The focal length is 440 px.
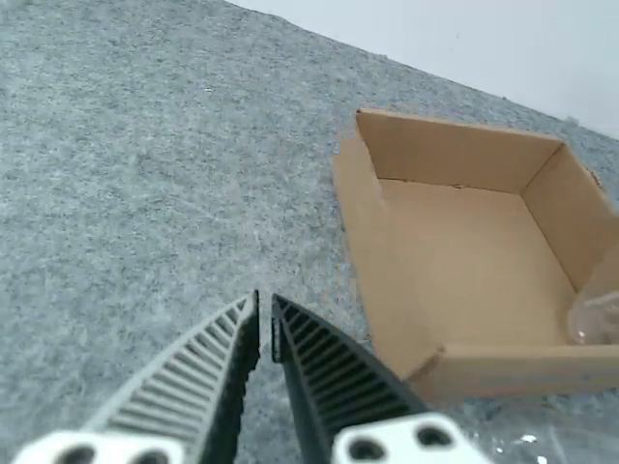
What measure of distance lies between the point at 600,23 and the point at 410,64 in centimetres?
18.7

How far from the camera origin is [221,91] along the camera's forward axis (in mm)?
367

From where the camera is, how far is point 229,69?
388 mm

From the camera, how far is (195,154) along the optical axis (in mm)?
315

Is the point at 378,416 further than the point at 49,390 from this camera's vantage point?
No

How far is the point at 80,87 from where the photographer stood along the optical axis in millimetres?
327

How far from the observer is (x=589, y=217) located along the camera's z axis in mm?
325

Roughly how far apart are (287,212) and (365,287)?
7.9 centimetres

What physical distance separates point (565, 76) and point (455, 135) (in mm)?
235

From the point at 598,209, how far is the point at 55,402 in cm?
36.0

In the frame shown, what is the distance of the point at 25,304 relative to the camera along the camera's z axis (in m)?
0.218

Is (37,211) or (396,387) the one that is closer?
(396,387)

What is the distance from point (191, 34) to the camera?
0.401m

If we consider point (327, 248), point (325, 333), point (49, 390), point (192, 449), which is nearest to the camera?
point (192, 449)

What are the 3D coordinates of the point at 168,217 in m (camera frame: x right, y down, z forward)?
(-0.088, -0.012, 0.275)

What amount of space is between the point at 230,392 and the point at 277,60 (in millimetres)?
381

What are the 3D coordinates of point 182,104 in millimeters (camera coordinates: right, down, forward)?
(-98, -103, 342)

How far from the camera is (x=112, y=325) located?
0.731ft

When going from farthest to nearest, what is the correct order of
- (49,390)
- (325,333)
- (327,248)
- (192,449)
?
(327,248)
(49,390)
(325,333)
(192,449)

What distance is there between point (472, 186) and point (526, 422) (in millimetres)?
201

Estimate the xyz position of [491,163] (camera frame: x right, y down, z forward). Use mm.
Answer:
(152, -60, 361)

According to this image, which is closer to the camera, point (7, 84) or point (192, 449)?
point (192, 449)

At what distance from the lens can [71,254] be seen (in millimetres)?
240
